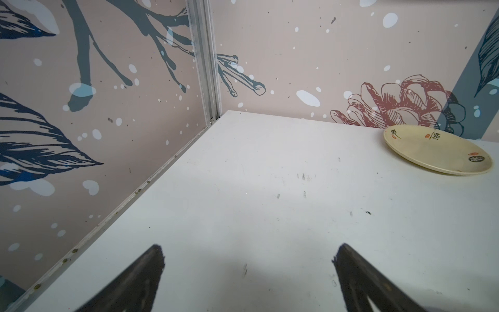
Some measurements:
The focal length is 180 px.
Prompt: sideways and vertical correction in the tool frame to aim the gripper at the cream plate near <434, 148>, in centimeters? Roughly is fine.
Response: The alignment correction needed for the cream plate near <434, 148> in the end effector's frame is 36 centimeters right and 6 centimeters down.

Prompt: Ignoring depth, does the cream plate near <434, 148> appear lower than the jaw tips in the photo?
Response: No.

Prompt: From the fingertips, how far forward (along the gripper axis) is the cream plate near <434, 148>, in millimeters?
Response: Looks like 244 millimeters.

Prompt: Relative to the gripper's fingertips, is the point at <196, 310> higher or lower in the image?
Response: In the image, the point at <196, 310> appears lower than the gripper's fingertips.

